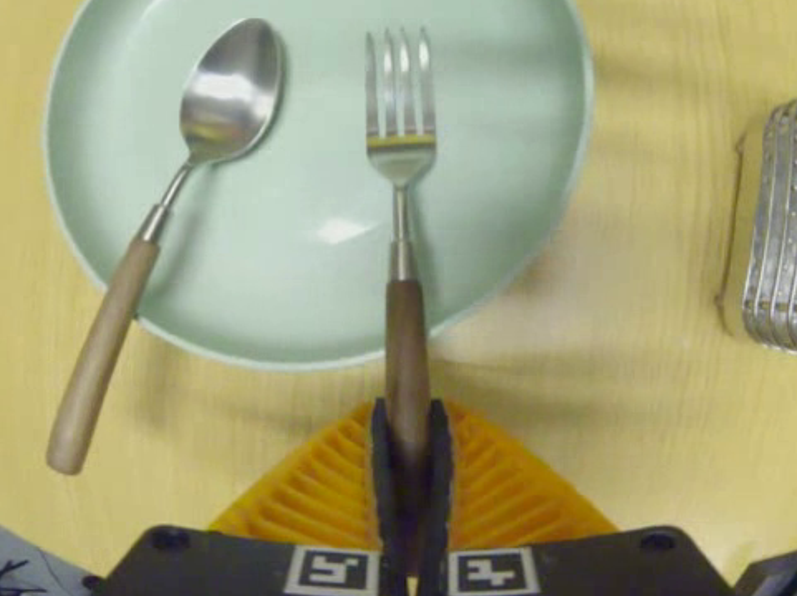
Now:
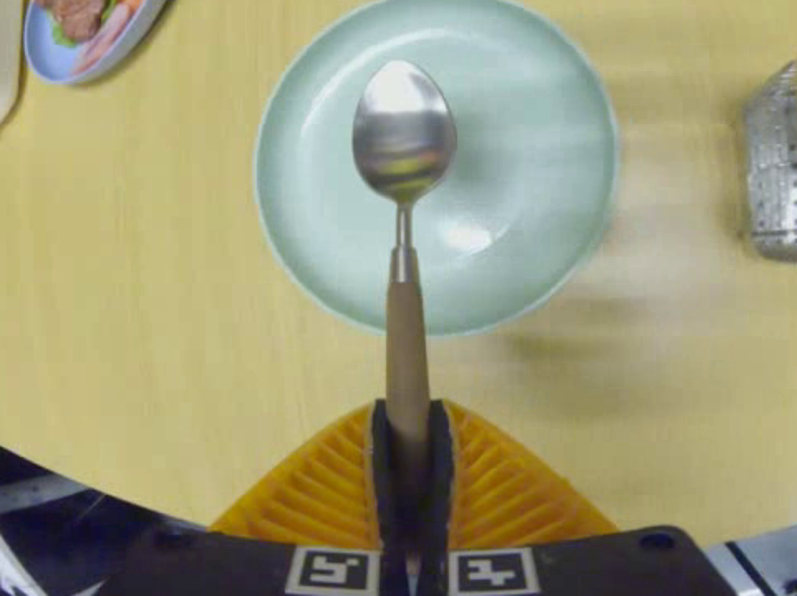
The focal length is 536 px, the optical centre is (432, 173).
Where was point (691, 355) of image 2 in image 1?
[605, 453]
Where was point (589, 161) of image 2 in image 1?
[527, 142]
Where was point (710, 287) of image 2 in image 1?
[656, 362]
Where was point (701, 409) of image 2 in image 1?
hidden
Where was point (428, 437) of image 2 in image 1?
on the gripper
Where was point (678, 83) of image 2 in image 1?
[676, 68]
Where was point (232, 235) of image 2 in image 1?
[16, 153]
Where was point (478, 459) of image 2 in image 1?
on the gripper
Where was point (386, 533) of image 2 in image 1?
on the gripper
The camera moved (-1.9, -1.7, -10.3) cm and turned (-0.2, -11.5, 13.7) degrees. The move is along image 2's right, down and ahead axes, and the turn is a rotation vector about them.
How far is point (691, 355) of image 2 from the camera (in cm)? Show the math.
In image 1: (605, 453)
Lens distortion: too large to triangulate
Estimated depth ≈ 24.8 cm
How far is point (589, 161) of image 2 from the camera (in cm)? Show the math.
In image 1: (527, 142)
Lens distortion: small
Corrected for the turn = (527, 142) rotated by (0.2, 11.5, -13.7) degrees = (631, 102)
Parallax in y = 102 − 161 = -59 px
Pixels from centre = 102 − 173 = -71 px
Depth = (focal length × move down − pixels from centre × move ahead) / parallax = (536 × (-1.7) − (-71) × (-10.3)) / (-59) = (-911.2 − 731.3) / (-59) = -1642.5 / (-59) = 27.8 cm
